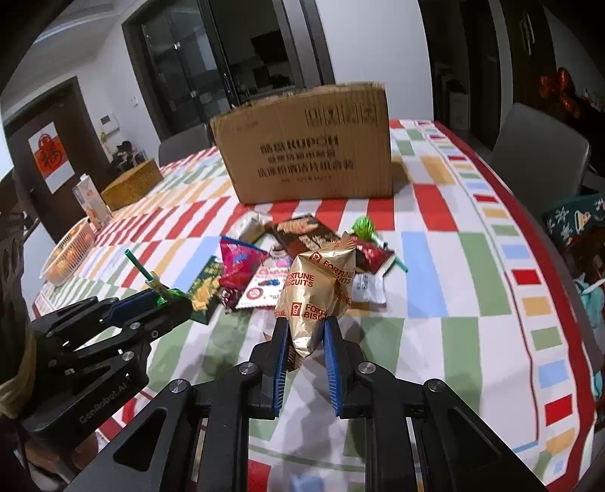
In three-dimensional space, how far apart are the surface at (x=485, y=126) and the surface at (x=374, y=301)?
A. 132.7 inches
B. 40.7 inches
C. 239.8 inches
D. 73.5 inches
A.
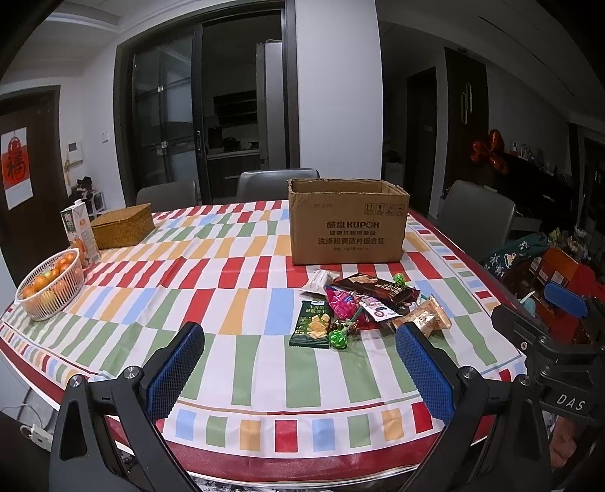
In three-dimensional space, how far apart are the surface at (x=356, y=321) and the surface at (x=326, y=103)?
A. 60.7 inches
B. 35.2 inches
A.
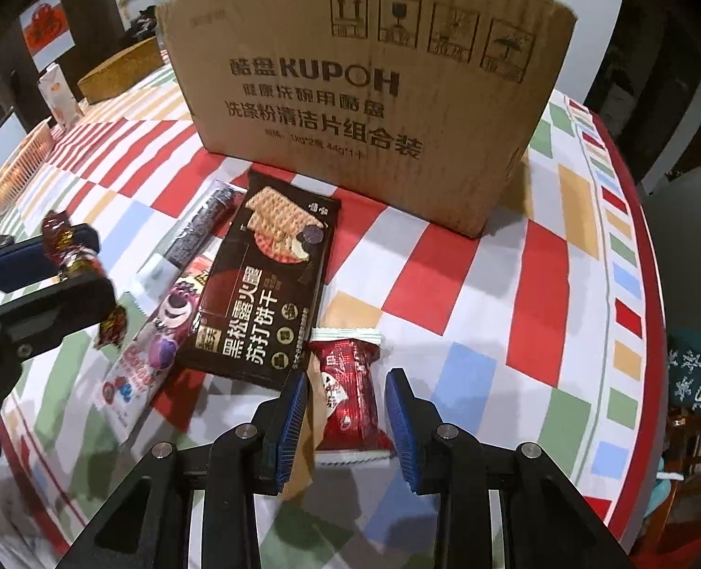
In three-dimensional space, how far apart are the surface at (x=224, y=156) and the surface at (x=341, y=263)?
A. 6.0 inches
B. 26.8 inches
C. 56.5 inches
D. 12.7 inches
A.
